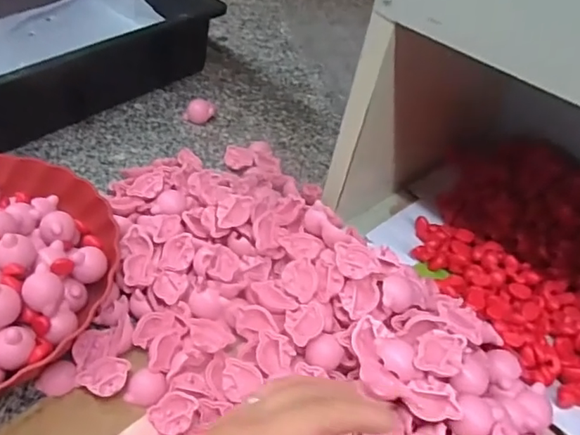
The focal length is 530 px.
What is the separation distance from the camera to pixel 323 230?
43.9 cm

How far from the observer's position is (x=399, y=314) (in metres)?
0.402

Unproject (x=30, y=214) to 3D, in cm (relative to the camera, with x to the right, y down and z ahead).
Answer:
(-21.4, -0.2, 41.6)

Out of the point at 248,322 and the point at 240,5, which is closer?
the point at 248,322

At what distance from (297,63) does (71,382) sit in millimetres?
534

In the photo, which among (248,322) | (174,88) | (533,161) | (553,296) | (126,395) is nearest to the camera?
(126,395)

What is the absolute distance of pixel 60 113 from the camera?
0.572m

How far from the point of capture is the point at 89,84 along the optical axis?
57.6 cm

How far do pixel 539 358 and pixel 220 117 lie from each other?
1.347 feet

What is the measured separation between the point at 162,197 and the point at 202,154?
0.399ft

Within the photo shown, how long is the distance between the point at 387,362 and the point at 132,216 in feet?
0.832

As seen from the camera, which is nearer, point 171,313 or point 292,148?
point 171,313

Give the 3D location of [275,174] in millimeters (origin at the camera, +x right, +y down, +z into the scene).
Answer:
(-17, -44, 548)

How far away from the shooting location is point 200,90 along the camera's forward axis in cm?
67.3

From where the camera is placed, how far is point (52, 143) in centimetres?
56.4

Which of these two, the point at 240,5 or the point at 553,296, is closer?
the point at 553,296

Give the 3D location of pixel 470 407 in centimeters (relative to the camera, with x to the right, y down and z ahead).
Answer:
(11.3, 12.1, 35.7)

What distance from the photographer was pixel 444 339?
1.232 ft

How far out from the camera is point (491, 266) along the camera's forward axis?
481 millimetres

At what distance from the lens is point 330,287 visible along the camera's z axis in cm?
41.3

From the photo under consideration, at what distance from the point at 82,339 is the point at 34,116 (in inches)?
11.56

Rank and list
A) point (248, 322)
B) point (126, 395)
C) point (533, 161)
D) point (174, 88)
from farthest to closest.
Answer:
point (174, 88) → point (533, 161) → point (248, 322) → point (126, 395)

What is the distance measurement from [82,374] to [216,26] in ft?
1.958
